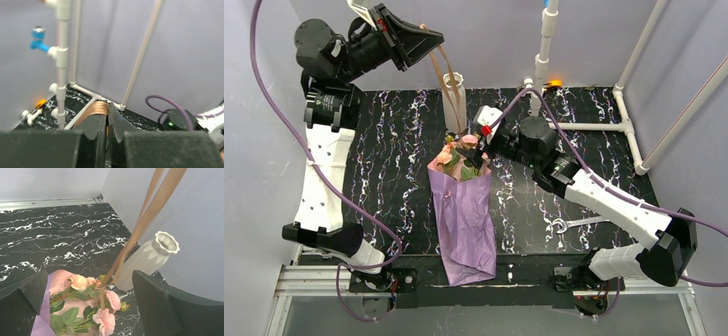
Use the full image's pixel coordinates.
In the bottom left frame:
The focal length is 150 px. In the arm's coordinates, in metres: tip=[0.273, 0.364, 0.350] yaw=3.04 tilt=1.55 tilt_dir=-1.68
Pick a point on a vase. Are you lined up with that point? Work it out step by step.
Vase: pixel (149, 259)
Spot straight below the gripper: (49, 335)
Gap right in the image ≈ 0.207 m
Gap up in the image ≈ 0.154 m
Image right, in the arm's axes = (cos(yaw), sin(yaw)) = (cos(3.04), sin(3.04)) = (-0.995, 0.101)
Image up, in the arm's axes = (-sin(yaw), cos(yaw)) = (-0.101, -0.995)
Move = gap right × image right + gap up × image up = 0.207 × (-0.995, 0.101) + 0.154 × (-0.101, -0.995) = (-0.222, -0.132) m
New position = tip + move = (0.273, 0.364) + (-0.222, -0.132) = (0.051, 0.232) m
Distance to move = √((-0.222)² + (-0.132)²) = 0.258 m
Lined up (within 0.02 m)? 0.258 ≥ 0.02, so no
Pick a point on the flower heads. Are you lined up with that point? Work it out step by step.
Flower heads: pixel (113, 300)
Spot straight below the gripper: (49, 335)
Gap right in the image ≈ 0.158 m
Gap up in the image ≈ 0.087 m
Image right, in the arm's axes = (cos(yaw), sin(yaw)) = (cos(3.04), sin(3.04)) = (-0.995, 0.101)
Image up, in the arm's axes = (-sin(yaw), cos(yaw)) = (-0.101, -0.995)
Move = gap right × image right + gap up × image up = 0.158 × (-0.995, 0.101) + 0.087 × (-0.101, -0.995) = (-0.166, -0.071) m
New position = tip + move = (0.273, 0.364) + (-0.166, -0.071) = (0.107, 0.293) m
Distance to move = √((-0.166)² + (-0.071)²) = 0.181 m
Lined up (within 0.02 m)? 0.181 ≥ 0.02, so no
